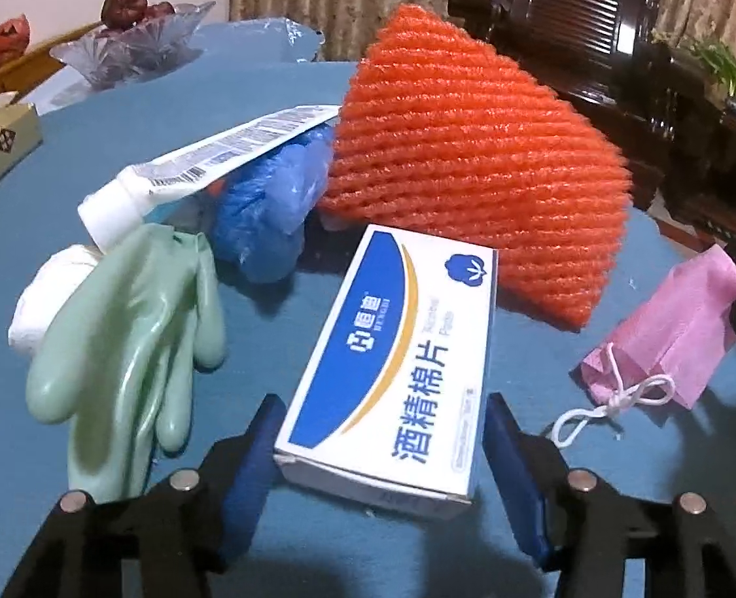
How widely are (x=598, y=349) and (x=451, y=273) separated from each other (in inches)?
2.80

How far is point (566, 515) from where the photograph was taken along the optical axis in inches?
2.57

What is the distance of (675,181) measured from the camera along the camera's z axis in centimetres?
124.5

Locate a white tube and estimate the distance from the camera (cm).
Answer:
(212, 157), 16.1 cm

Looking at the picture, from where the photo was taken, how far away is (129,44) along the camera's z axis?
1.270 ft

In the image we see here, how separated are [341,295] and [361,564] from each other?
0.295 feet

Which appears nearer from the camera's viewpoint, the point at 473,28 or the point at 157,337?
the point at 157,337

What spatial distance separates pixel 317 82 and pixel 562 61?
153.0 cm

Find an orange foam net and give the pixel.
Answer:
(467, 163)

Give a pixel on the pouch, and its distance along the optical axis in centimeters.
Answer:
(670, 327), 12.8 centimeters

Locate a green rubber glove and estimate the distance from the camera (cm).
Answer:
(133, 334), 11.6 cm

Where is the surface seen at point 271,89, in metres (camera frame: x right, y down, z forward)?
(-0.099, -0.209, 0.357)

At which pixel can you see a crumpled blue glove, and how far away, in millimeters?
(271, 203), 152 millimeters

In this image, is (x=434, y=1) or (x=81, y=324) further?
(x=434, y=1)

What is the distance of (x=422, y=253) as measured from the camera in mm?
153

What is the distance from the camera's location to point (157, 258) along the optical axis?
130 mm

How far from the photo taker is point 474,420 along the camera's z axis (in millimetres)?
108

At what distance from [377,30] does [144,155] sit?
2.04m

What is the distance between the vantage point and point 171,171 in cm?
15.1

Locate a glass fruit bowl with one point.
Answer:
(133, 46)

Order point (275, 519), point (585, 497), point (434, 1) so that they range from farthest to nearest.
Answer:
point (434, 1)
point (275, 519)
point (585, 497)

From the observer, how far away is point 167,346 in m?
0.13

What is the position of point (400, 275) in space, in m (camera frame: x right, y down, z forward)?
(0.012, -0.009, 0.145)
